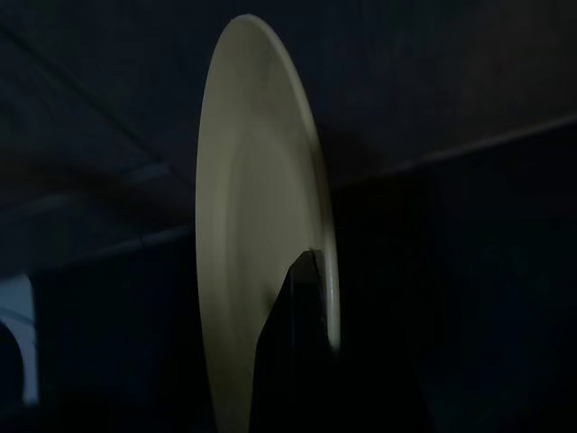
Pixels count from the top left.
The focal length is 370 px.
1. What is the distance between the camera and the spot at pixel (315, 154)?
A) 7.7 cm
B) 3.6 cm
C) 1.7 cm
A
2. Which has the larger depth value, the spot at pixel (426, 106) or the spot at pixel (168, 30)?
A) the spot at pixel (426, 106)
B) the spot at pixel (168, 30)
A
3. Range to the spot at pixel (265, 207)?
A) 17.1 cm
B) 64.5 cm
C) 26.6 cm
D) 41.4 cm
A
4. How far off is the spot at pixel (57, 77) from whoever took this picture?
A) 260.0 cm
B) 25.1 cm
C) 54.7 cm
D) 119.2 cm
B
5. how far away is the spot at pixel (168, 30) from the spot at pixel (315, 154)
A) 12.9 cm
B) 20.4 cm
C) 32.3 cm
B
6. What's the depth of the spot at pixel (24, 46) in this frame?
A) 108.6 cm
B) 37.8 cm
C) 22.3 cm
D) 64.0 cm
C
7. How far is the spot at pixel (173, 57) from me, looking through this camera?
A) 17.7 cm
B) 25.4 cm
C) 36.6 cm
B
